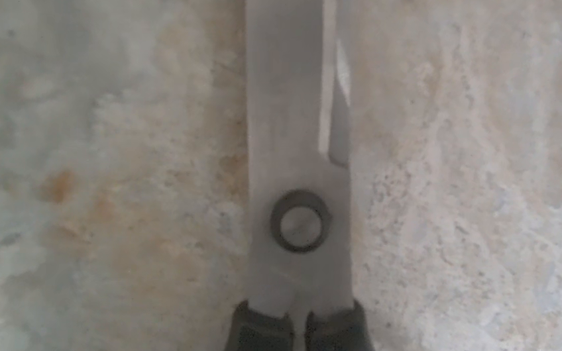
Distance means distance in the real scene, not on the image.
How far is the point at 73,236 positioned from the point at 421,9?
0.210ft

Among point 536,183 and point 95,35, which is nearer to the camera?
point 95,35

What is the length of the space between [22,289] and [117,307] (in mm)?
14

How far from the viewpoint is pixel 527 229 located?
93 millimetres

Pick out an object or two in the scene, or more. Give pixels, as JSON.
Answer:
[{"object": "metal-bladed scissors", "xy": [291, 51]}]

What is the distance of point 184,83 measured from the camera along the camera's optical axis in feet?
0.218

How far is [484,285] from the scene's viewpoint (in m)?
0.095

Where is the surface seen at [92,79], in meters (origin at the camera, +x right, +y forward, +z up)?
(-0.026, 0.064, 0.012)

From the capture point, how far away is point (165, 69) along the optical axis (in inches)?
2.57

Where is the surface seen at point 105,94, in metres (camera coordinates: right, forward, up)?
(-0.024, 0.065, 0.011)

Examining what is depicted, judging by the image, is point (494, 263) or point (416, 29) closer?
point (416, 29)

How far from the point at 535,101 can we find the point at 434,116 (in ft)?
0.072

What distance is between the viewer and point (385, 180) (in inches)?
3.16

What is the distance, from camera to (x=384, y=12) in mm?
70

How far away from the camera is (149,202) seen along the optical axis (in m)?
0.071

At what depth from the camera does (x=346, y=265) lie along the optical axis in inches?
2.95

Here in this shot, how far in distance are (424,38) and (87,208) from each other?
0.194 feet
